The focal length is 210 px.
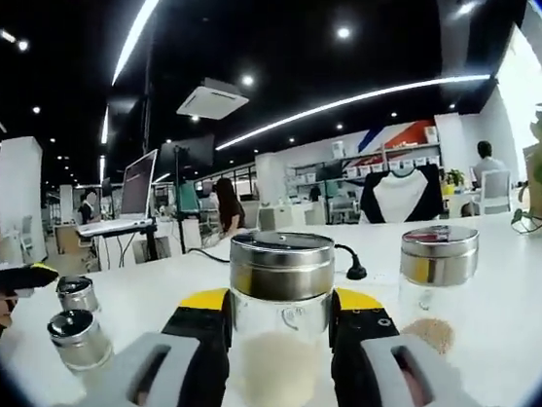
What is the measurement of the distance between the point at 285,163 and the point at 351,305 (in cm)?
588.9

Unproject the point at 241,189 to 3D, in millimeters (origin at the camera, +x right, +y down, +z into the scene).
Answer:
(-832, -400, 5838)

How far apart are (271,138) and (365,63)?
135.73 inches

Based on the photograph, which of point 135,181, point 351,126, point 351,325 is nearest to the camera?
point 351,325

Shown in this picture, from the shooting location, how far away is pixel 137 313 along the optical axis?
0.788 feet

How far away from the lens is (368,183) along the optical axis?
1.052m

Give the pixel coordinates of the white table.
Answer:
(517,286)

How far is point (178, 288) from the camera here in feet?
1.155

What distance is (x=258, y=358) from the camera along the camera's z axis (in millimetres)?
86

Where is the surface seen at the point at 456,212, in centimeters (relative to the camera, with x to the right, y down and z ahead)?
(215.5, 12.6, 167.5)

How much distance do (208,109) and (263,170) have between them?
2.802 meters

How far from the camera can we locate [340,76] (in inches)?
115.45

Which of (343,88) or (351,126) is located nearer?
(343,88)

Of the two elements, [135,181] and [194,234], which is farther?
[194,234]

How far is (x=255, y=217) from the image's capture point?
2662mm

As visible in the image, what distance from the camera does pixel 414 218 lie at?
76.7cm

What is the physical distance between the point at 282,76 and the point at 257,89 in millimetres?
552

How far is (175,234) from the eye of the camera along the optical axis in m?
1.908
